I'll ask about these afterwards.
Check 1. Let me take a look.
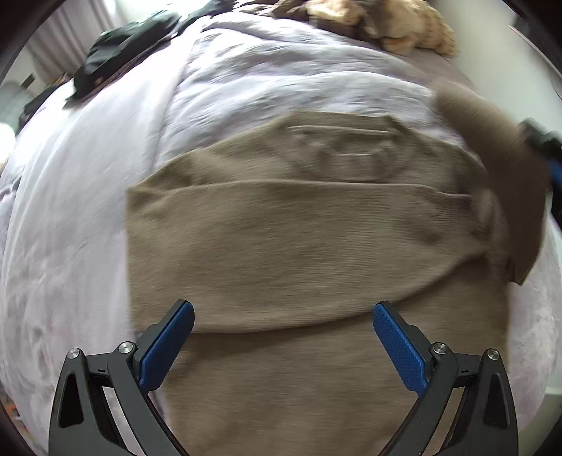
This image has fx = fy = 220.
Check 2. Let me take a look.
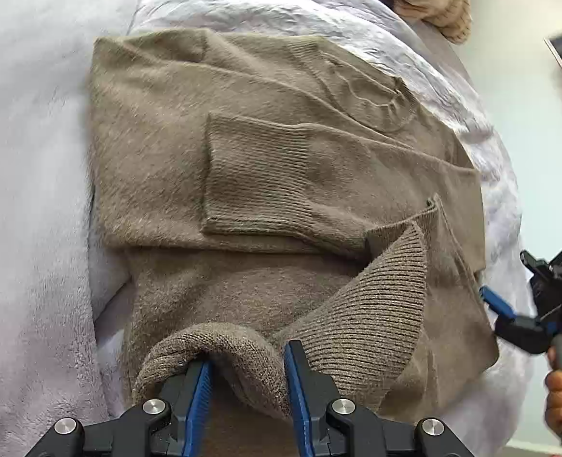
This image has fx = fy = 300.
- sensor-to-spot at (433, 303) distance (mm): 266
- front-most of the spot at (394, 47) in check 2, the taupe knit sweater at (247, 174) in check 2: taupe knit sweater at (247, 174) in check 2
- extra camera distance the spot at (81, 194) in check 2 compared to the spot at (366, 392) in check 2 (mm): 21
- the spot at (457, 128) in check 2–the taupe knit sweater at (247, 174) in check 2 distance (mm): 368
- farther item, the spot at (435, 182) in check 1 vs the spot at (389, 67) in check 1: spot at (389, 67) in check 1
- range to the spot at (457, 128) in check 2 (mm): 379
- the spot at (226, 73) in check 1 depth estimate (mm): 267
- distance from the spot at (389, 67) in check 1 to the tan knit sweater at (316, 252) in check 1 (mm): 342
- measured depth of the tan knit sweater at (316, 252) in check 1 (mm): 182
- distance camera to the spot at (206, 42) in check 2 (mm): 204
